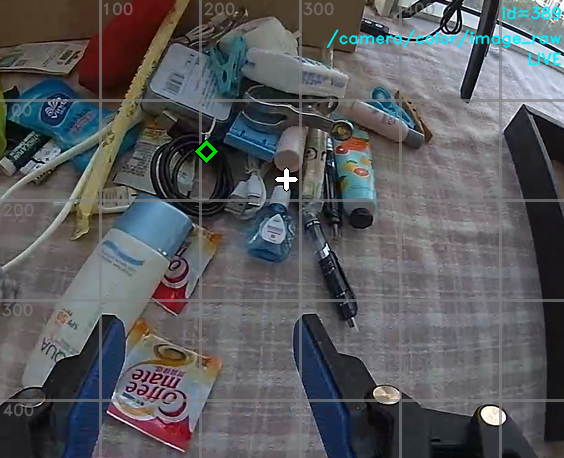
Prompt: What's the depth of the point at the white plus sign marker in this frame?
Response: around 0.275 metres

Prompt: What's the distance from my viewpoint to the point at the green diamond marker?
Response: around 0.259 metres

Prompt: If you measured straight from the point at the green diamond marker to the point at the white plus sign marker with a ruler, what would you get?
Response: around 0.062 metres

